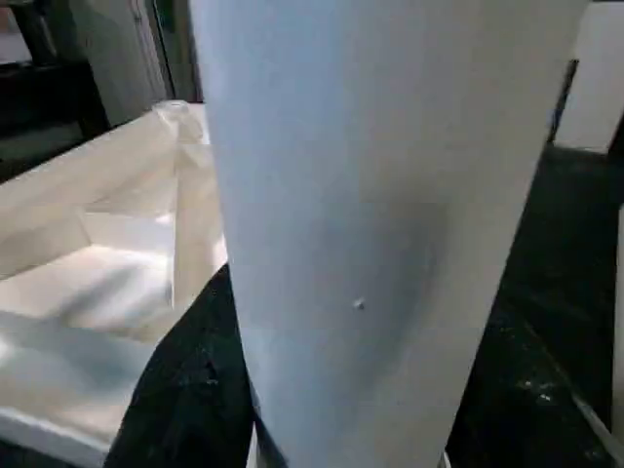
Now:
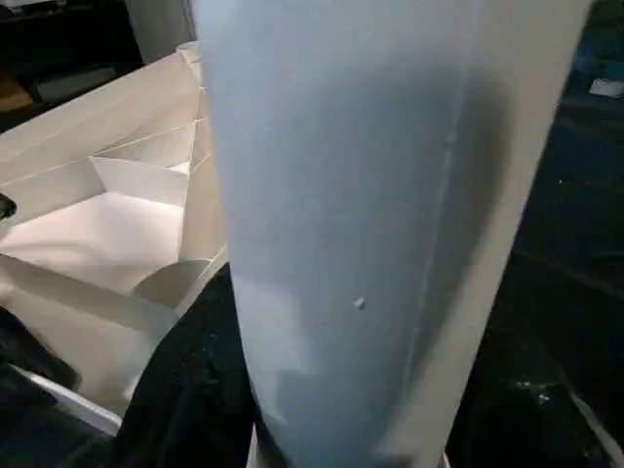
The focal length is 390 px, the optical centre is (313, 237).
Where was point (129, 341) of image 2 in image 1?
[106, 391]
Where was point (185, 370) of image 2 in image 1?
on the gripper
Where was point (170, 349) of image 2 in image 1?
on the gripper
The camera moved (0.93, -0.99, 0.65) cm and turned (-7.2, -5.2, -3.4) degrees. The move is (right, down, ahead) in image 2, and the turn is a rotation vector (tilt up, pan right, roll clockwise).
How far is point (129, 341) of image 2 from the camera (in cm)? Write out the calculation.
In image 1: (106, 391)
Lens distortion: small
Without the rotation = (106, 391) rotated by (7.2, 5.2, 3.4) degrees = (149, 321)
Shift in x = 149 - 129 = 20 px
Pixels from centre = 149 - 313 = -164 px
Depth = (focal length · move right - pixels from centre · move ahead) / shift = (390 · 0.93 - (-164) · 0.65) / 20 = (362.7 - (-106.6)) / 20 = 469.3 / 20 = 23.5 cm
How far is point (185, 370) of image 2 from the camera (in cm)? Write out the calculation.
In image 1: it moves with the camera, so can't triangulate
Depth by eye ≈ 6.4 cm
